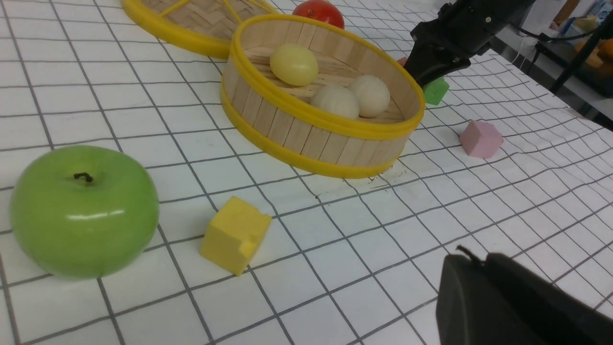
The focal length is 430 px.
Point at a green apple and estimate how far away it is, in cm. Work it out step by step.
Location: (84, 211)
Edges: (84, 145), (84, 278)
Span in pixels = 278 - 145 = 133 px
True span ≈ 7.7 cm
Depth = focal length × true span / span in pixels = 430 × 7.7 / 133 = 24.9 cm
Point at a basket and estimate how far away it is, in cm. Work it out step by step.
Location: (337, 146)
Edges: (227, 62), (410, 133)
Span in pixels = √((410 - 227)² + (133 - 62)²) = 196 px
True span ≈ 19.6 cm
Depth = focal length × true span / span in pixels = 430 × 19.6 / 196 = 43.0 cm
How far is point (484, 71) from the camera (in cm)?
81.7
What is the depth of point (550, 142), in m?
0.673
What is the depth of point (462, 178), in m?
0.511
